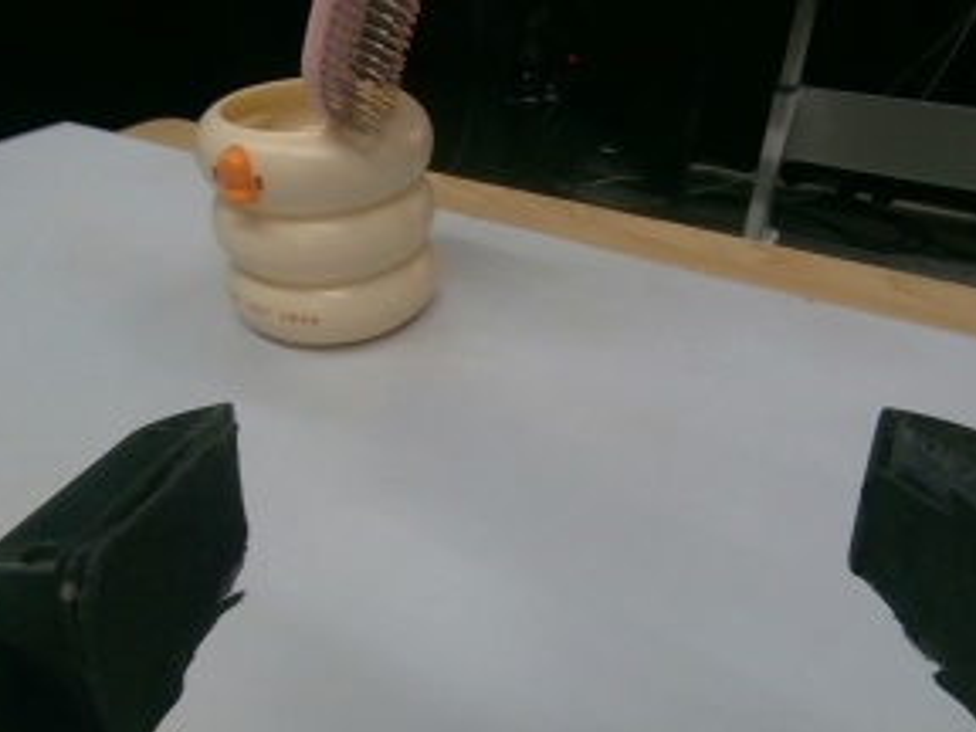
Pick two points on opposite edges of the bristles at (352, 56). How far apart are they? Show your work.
Real size ≈ 3.7 cm
Edge pixels: (302, 44), (401, 69)
Size in the image = √((401 - 302)² + (69 - 44)²) = 102 px
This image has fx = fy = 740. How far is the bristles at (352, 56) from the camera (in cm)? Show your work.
Depth = focal length · real size / size in the image = 740 · 3.7 / 102 = 26.8 cm
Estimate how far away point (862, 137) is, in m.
1.493
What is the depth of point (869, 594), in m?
0.230
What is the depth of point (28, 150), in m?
0.565
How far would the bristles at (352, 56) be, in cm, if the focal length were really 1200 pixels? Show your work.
Depth = focal length · real size / size in the image = 1200 · 3.7 / 102 = 43.5 cm
